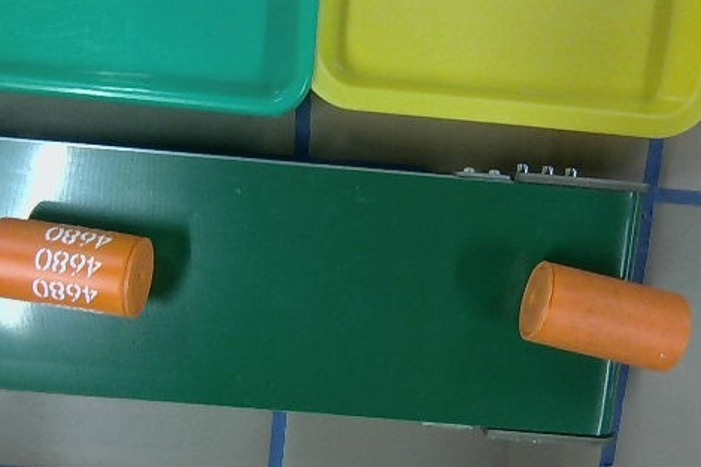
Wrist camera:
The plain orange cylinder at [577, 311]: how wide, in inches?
1.8
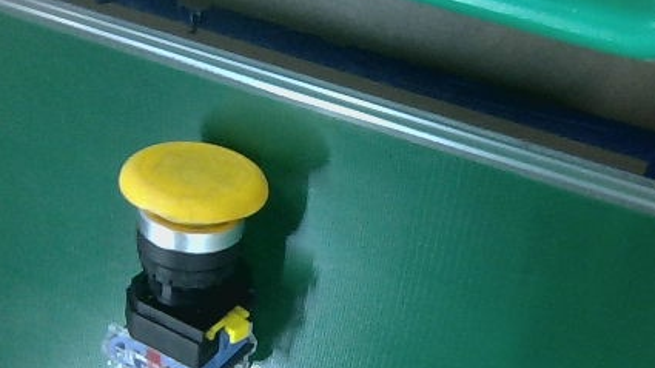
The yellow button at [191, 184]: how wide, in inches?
1.6
